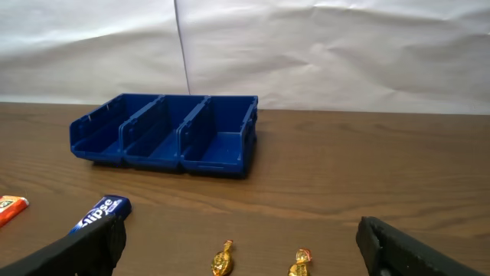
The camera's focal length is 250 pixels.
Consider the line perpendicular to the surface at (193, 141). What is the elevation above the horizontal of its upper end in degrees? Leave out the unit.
6
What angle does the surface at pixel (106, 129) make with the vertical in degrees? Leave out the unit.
6
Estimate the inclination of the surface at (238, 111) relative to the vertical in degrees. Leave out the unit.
5
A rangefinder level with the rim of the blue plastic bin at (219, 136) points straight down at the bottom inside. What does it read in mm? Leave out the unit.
79
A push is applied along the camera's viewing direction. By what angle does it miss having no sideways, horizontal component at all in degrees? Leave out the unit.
60
